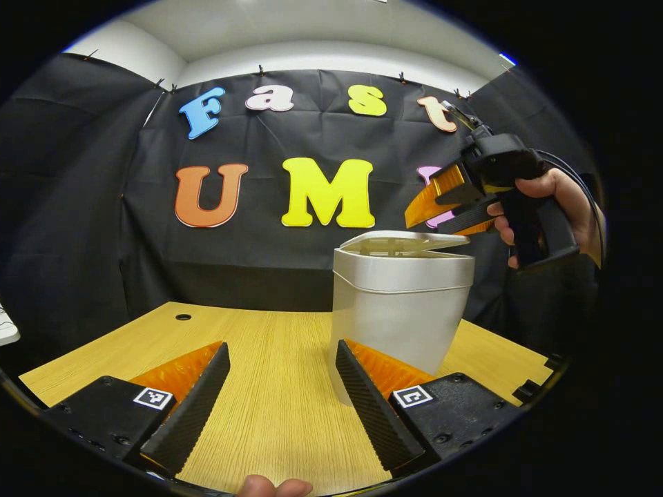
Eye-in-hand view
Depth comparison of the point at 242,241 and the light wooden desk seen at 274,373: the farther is the point at 242,241.
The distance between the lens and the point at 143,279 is 64 centimeters.
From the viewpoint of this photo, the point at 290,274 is 73 centimeters away.
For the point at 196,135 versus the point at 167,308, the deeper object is the point at 196,135.
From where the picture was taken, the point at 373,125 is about 80 centimeters away.
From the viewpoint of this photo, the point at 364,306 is 25 centimeters away.
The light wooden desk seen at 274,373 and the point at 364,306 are 27 centimeters apart.
